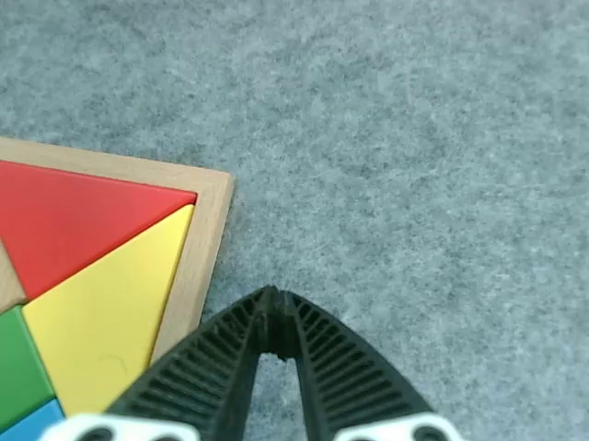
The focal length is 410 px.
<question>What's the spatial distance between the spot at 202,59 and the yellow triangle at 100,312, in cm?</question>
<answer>11 cm</answer>
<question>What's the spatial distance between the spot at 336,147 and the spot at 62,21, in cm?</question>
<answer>14 cm</answer>
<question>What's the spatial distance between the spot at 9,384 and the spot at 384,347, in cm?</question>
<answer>12 cm</answer>
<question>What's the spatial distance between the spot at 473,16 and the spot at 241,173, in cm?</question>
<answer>11 cm</answer>
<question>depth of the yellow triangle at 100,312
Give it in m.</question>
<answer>0.14 m</answer>
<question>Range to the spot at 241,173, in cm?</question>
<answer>16 cm</answer>
